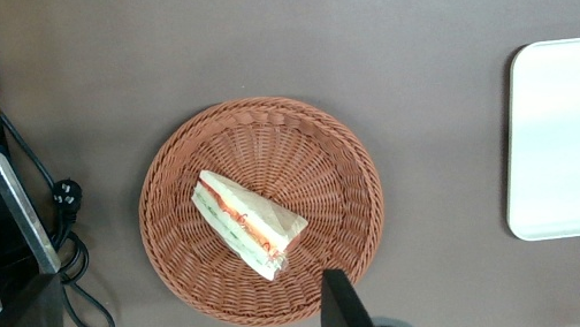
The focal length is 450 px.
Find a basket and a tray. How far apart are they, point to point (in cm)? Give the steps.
Basket: at (326, 159), depth ~ 56.2 cm
Tray: at (567, 135), depth ~ 57.4 cm
Difference across the image ~ 31.8 cm
Depth difference = 57.4 - 56.2 = 1.2 cm
Total distance = sqrt(difference across the image**2 + depth difference**2) = sqrt(31.8**2 + 1.2**2) = 31.8 cm
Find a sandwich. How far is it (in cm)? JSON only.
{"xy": [249, 223], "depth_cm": 49.4}
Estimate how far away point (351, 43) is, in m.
0.550
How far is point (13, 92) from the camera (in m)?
0.553
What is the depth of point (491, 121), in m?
0.574
